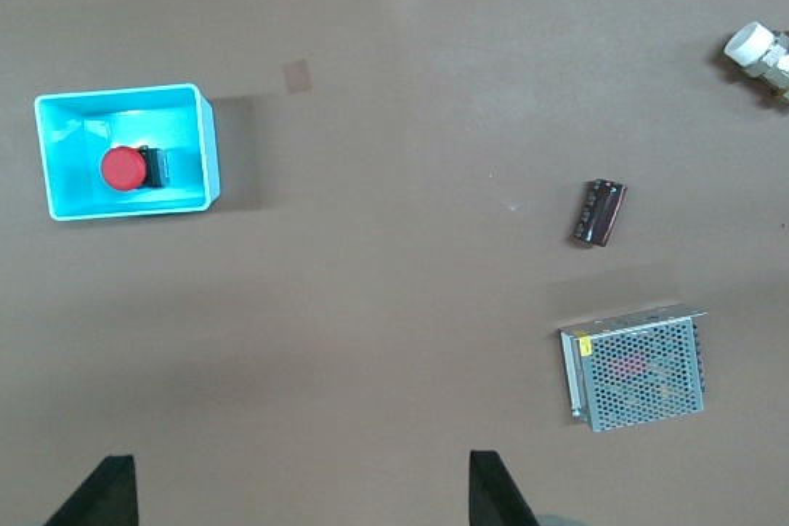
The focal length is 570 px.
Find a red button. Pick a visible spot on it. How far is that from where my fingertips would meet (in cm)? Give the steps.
Where the fingertips would meet: pixel (306, 466), depth ≈ 16.4 cm
Red button: pixel (122, 163), depth ≈ 48.5 cm
Forward = object depth − fingertip depth = 48.5 − 16.4 = 32.1 cm
Right of the fingertips ≈ -17.9 cm
Down from the fingertips ≈ -14.0 cm
Total distance = √(forward² + right² + down²) = √(32.1² + (-17.9)² + (-14.0)²) = 39.3 cm
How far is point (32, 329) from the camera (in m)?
0.59
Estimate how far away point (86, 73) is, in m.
0.55
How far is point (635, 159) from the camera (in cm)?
54.8
